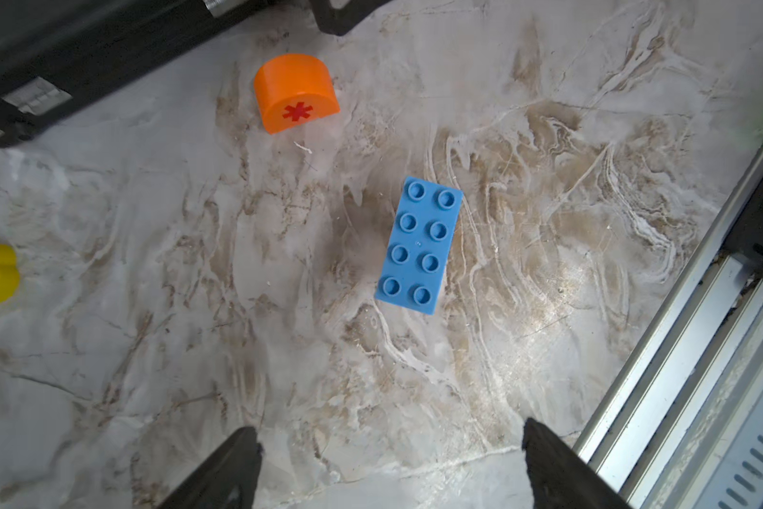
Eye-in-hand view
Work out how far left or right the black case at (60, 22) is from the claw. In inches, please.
left 9.0 inches
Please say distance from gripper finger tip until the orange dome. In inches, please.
9.1 inches
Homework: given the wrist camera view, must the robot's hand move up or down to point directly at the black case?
up
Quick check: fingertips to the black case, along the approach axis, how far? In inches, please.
8.1 inches
